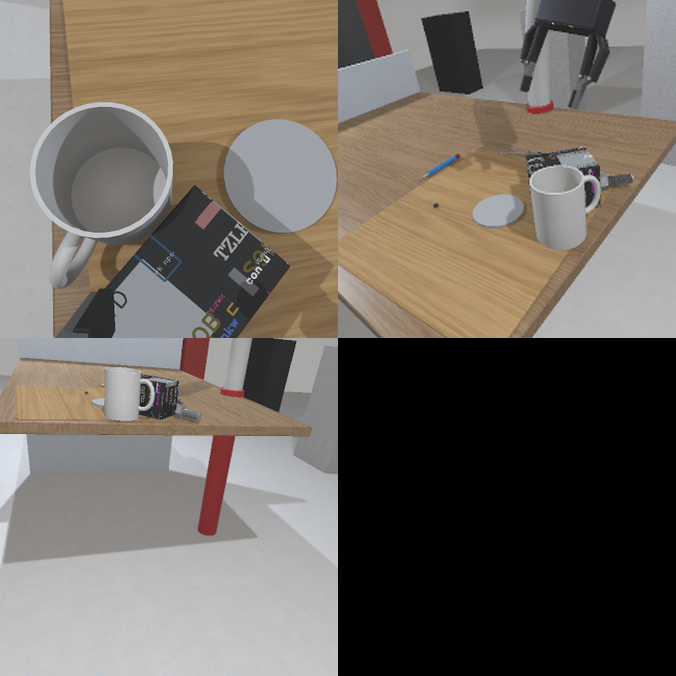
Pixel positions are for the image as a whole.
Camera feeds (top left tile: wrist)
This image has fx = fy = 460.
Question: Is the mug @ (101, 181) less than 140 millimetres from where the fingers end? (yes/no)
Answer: No

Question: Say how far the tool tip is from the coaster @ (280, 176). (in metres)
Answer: ~0.228 metres

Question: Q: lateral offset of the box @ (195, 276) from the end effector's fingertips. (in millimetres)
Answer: Left: 29 millimetres

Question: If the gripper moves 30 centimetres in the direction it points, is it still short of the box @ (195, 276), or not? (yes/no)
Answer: No

